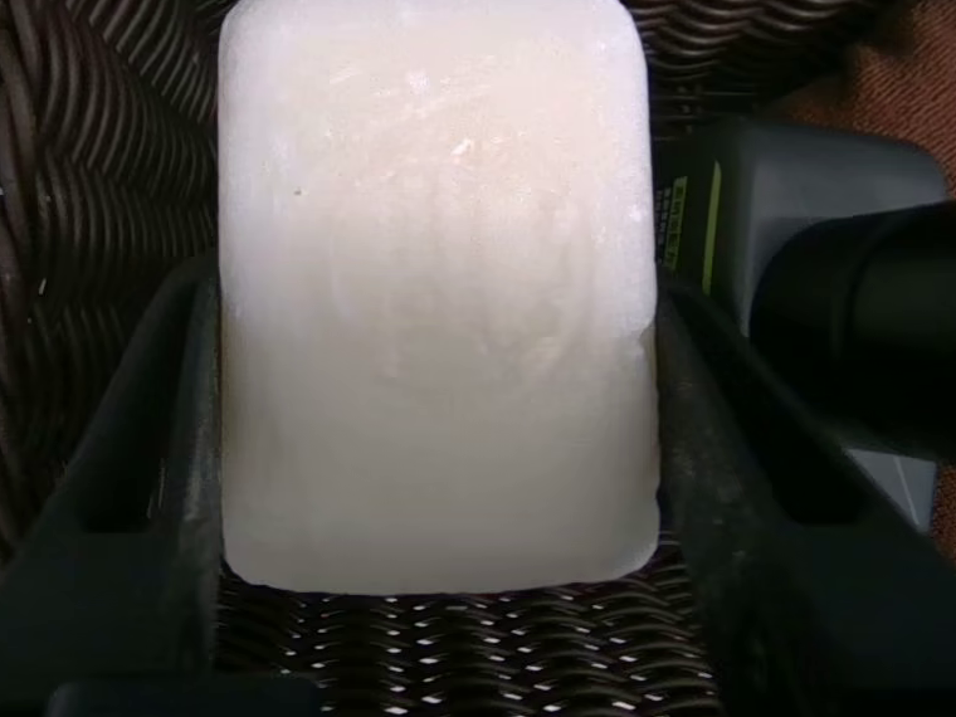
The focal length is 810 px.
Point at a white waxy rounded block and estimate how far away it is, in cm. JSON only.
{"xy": [433, 269], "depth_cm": 11.2}
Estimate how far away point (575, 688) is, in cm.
16.7
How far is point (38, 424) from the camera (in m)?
0.126
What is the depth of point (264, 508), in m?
0.115
